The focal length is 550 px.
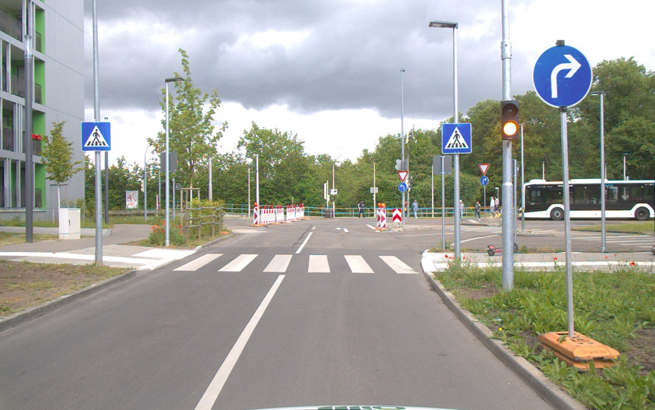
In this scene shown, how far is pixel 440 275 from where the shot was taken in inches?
435

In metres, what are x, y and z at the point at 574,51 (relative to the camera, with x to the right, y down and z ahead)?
(2.17, -1.29, 4.95)

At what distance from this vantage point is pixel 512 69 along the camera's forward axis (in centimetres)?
897

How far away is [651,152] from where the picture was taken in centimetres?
6163

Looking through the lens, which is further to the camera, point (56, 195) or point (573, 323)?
point (56, 195)

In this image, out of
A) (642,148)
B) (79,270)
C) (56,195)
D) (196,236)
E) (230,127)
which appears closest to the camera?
(79,270)

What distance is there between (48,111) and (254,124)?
38983 millimetres

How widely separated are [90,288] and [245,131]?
63.8m

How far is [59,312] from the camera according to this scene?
25.1 ft

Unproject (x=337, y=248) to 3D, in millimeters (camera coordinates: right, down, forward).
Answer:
(164, 1529, 18945)

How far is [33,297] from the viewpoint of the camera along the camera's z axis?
8.05 m

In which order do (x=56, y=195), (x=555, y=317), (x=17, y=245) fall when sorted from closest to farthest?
(x=555, y=317), (x=17, y=245), (x=56, y=195)

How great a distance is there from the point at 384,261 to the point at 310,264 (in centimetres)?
215

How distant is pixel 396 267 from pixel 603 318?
22.2ft

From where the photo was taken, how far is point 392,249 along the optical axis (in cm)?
1904

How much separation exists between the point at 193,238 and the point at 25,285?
34.2ft

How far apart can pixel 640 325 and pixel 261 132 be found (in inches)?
2614

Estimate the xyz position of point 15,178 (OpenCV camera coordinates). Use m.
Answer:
(-18.28, -1.30, 31.76)

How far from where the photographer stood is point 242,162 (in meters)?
72.7

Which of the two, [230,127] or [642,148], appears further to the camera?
[642,148]

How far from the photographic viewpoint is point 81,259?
1286 centimetres

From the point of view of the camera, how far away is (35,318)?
7.05m

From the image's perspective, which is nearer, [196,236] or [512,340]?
[512,340]
